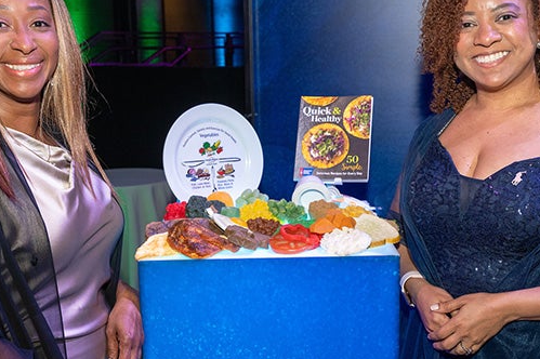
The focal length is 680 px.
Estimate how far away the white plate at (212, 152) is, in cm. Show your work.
Opposite edges: (162, 152), (262, 152)
Actual size ≈ 24.7 cm
Apparent size = 262 − 162 = 100 px
Depth = focal length × actual size / apparent size = 680 × 24.7 / 100 = 168.0 cm
